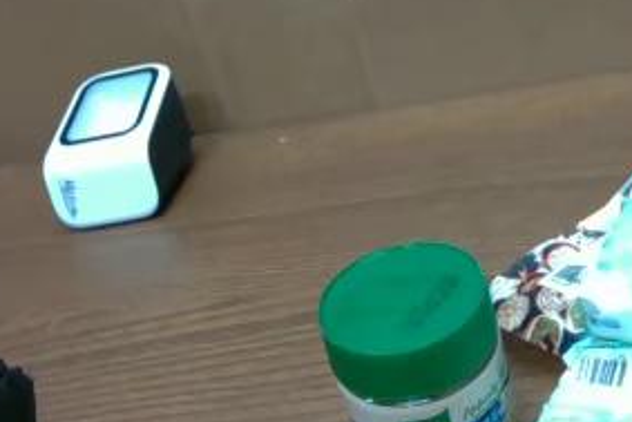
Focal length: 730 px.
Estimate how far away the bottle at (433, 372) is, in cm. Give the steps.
True size: about 5.9 cm
Opposite edges: (345, 396), (503, 355)
Size in the image = sqrt((503 - 345)^2 + (396 - 355)^2) = 163 px
Distance = focal length * true size / size in the image = 730 * 5.9 / 163 = 26.4 cm
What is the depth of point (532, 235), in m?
0.43
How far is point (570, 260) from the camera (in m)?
0.34
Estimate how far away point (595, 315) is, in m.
0.28
